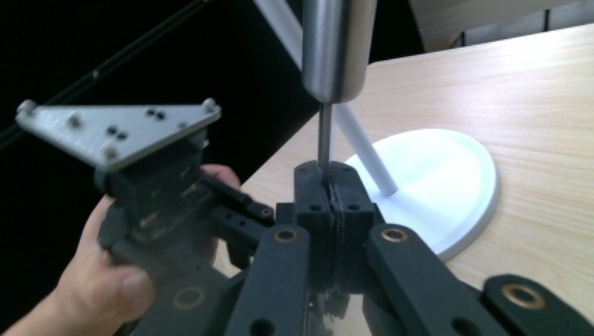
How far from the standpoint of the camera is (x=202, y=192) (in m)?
0.183

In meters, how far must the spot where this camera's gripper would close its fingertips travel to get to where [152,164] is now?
0.083

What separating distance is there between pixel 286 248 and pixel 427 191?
28.0 cm

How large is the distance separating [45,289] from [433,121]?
1.244 meters

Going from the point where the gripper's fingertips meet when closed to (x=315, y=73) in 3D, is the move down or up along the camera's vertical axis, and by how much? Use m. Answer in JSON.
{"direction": "up", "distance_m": 0.032}

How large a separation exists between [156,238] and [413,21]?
1.375 m

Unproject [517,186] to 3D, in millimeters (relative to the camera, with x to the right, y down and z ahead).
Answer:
(198, 17, 270)

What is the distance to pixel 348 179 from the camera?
0.102 m

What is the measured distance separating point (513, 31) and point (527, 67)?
165.2cm

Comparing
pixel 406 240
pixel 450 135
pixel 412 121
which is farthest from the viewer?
pixel 412 121

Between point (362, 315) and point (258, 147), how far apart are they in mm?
1146

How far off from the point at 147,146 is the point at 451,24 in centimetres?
192.7

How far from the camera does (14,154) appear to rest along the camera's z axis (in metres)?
0.908

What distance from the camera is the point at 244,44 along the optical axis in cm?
129.1

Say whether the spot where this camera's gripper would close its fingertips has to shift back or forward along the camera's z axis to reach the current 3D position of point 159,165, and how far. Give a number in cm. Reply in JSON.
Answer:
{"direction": "forward", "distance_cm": 3.1}

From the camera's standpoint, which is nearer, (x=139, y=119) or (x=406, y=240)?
(x=406, y=240)

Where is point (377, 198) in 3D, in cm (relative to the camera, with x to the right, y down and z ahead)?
(9.2, 3.5, 34.7)

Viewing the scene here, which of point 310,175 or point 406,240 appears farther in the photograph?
point 310,175

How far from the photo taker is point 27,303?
964 millimetres

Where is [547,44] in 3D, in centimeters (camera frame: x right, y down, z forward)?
(32.8, -16.2, 39.6)

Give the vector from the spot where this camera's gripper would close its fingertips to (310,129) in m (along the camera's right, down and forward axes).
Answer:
(0.020, -0.085, 0.516)

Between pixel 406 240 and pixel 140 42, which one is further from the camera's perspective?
pixel 140 42

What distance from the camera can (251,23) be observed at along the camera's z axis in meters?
1.297

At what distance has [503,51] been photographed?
443 millimetres

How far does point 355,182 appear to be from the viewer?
98 millimetres

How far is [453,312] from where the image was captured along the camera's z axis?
0.167 feet

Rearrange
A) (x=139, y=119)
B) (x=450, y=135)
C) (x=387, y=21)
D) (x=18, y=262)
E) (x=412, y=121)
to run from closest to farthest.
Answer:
1. (x=139, y=119)
2. (x=450, y=135)
3. (x=412, y=121)
4. (x=18, y=262)
5. (x=387, y=21)
